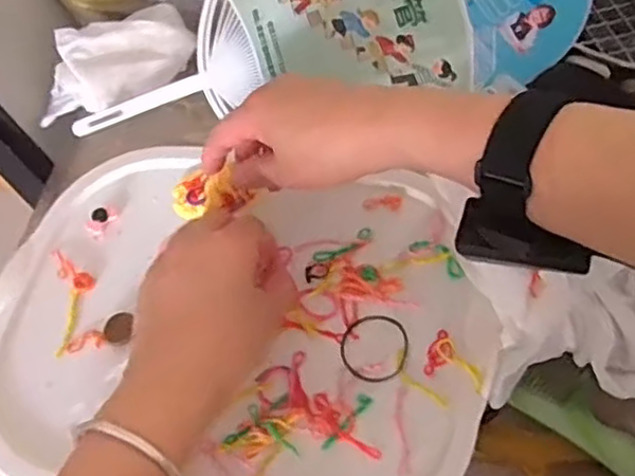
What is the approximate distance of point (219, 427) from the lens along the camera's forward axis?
40.9cm

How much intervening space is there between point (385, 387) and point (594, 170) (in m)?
0.19

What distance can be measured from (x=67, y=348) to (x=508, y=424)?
0.907 ft

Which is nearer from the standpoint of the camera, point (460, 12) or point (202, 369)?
point (202, 369)

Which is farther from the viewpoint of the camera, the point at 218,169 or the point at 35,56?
the point at 35,56

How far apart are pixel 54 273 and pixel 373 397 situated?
0.754 ft

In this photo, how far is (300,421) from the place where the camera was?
40.1 cm

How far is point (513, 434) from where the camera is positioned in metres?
0.40

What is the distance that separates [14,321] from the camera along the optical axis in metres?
0.45

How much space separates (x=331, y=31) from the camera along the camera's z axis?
1.628 feet

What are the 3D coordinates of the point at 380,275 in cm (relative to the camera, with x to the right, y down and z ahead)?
(4.1, 2.4, 43.7)

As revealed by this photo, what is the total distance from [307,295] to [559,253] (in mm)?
167

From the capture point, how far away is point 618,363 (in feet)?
1.35

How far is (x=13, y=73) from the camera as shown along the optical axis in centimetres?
59.0

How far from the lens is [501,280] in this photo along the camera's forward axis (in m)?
0.40

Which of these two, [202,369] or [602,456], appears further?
[602,456]

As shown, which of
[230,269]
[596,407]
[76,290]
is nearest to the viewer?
[230,269]

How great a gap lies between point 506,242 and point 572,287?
8.4 centimetres

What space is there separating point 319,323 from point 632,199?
21.3cm

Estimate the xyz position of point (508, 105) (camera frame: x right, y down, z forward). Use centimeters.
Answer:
(9.1, -6.3, 31.1)

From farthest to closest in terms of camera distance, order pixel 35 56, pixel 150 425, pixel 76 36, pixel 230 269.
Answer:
pixel 35 56, pixel 76 36, pixel 230 269, pixel 150 425

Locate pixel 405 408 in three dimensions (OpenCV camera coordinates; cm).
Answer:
(5.2, 9.8, 39.8)

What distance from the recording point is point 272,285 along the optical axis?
1.405 feet
